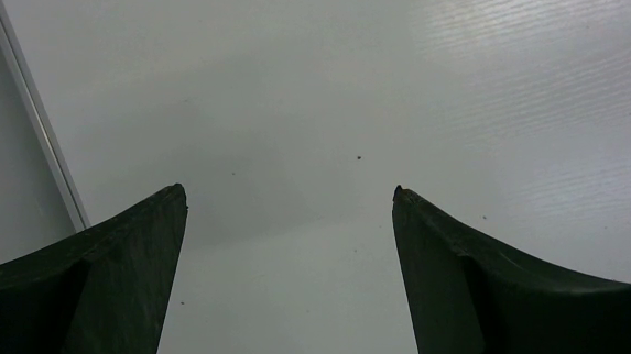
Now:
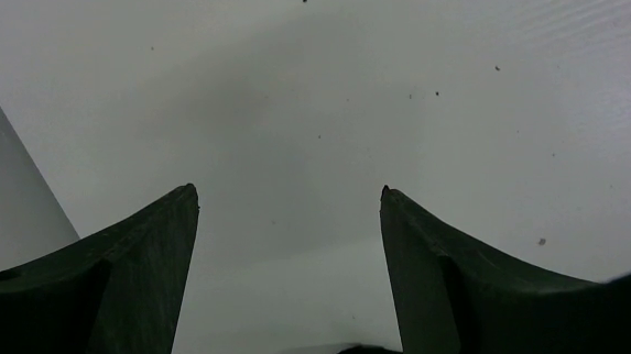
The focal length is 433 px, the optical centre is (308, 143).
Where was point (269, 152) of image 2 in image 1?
[314, 258]
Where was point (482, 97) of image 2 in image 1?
hidden
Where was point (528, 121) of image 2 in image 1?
hidden
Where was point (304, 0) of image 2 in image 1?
[359, 157]
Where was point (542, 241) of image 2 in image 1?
hidden
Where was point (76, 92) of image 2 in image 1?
hidden
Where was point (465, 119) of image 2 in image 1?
hidden
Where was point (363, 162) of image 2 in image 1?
[386, 271]
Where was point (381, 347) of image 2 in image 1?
out of view
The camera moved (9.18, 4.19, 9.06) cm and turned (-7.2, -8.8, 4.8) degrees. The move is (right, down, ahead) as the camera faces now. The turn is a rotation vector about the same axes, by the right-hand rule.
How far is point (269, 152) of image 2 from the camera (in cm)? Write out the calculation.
In image 1: (314, 258)
Lens distortion: small
With the camera's turn undone = (314, 258) rotated by (7.2, 8.8, -4.8) degrees = (388, 199)
Shift in x = 388 − 269 = 119 px
Pixels from centre = 388 − 308 = 80 px
Depth = (focal length × move right − pixels from centre × move ahead) / shift = (433 × 9.18 − 80 × 9.06) / 119 = (3974.94 − 724.8) / 119 = 3250.14 / 119 = 27.3 cm
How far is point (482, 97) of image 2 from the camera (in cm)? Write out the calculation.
In image 1: hidden, so can't triangulate
Depth ≈ 22.8 cm
